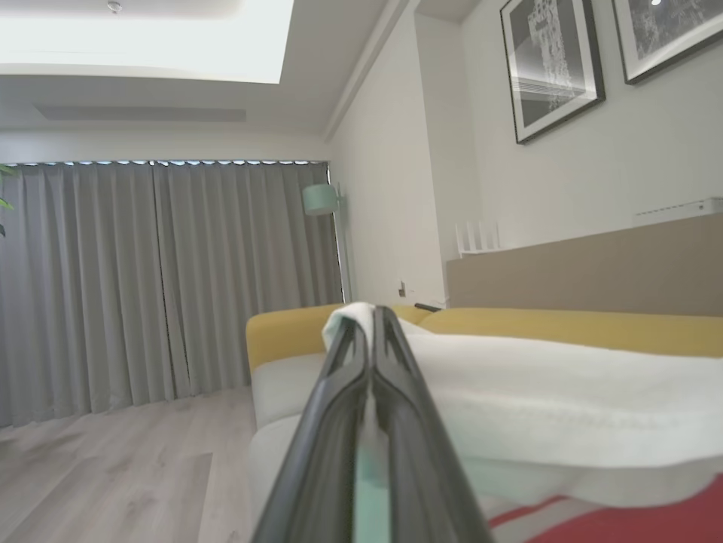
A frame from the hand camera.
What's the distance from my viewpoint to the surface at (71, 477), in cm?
171.2 cm

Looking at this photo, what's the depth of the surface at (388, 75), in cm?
219.3 cm

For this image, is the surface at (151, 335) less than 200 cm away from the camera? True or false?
False

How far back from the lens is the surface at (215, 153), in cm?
328.6 cm

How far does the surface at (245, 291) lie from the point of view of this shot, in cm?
329.2 cm

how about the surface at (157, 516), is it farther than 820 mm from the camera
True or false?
True

